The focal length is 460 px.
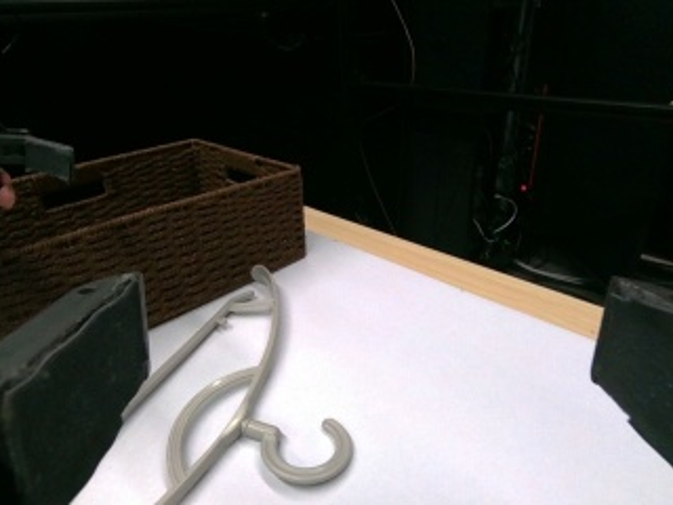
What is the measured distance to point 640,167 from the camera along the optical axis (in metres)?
1.369

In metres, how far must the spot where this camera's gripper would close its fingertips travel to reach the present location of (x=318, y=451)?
0.263

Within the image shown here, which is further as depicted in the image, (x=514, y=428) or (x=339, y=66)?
(x=339, y=66)

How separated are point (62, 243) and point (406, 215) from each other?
1.467 m

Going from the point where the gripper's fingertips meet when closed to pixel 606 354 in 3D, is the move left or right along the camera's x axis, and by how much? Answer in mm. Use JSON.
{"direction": "right", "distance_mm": 45}

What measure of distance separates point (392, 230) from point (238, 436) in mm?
1485

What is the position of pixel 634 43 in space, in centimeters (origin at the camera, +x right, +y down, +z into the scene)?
(84.3, -59.5, 131.3)

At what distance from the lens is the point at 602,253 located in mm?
1562

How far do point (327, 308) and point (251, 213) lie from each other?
0.138 meters

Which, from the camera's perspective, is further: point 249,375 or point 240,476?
point 249,375

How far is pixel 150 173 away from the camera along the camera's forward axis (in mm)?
687

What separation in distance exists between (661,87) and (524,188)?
0.568 metres

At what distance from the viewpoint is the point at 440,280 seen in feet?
1.753

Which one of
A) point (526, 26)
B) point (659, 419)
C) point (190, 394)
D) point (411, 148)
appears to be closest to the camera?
point (659, 419)

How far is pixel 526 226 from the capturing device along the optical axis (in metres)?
1.867

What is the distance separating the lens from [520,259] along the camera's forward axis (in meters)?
1.936

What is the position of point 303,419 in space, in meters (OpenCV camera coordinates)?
(-0.026, 0.133, 0.362)

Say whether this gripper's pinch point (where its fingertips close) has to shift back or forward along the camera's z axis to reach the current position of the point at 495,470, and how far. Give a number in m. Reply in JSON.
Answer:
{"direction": "forward", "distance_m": 0.202}

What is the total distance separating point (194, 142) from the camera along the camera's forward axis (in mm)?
721

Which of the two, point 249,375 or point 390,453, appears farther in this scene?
point 249,375

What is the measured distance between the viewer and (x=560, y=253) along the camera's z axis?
1.718 m

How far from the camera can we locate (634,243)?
1455 millimetres

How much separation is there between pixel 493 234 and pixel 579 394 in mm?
1486

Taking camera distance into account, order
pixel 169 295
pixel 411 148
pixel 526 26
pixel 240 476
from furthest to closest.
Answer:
pixel 411 148 > pixel 526 26 > pixel 169 295 > pixel 240 476

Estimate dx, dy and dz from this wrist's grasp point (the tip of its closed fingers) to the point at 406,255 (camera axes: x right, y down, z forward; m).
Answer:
(0.091, -0.002, 0.525)

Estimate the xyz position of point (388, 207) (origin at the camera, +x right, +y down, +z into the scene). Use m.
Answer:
(0.193, -0.171, 1.741)

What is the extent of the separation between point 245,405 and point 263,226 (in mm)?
230
